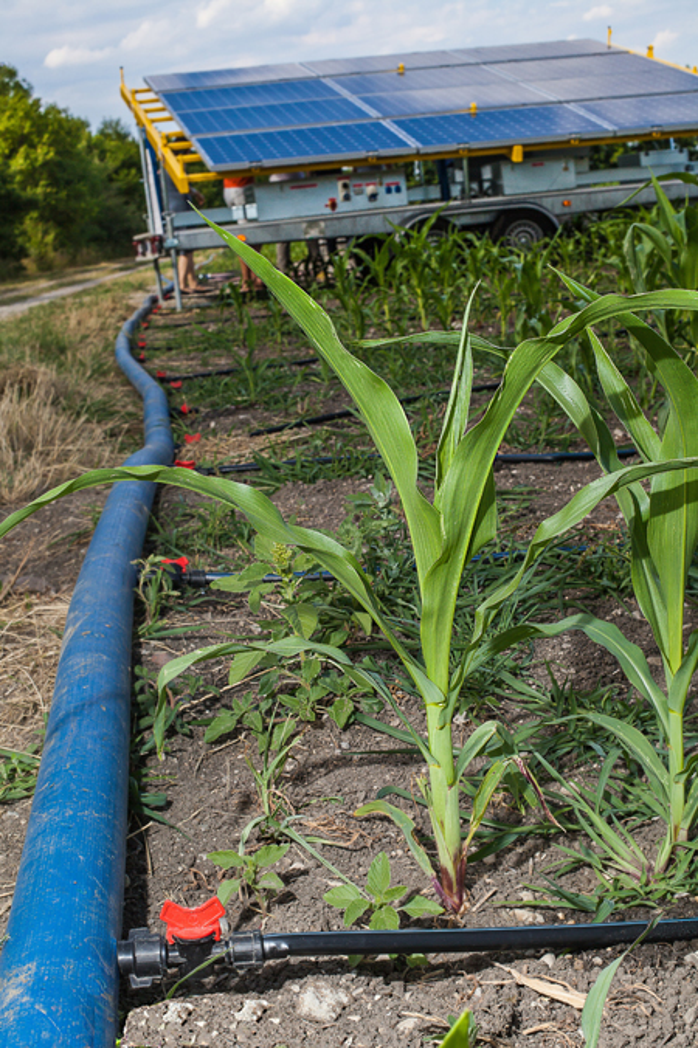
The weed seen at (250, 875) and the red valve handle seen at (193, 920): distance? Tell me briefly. About 96 mm.
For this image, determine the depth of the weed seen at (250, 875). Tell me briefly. The depth is 975 mm.
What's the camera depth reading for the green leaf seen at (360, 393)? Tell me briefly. I'd estimate 879 mm.
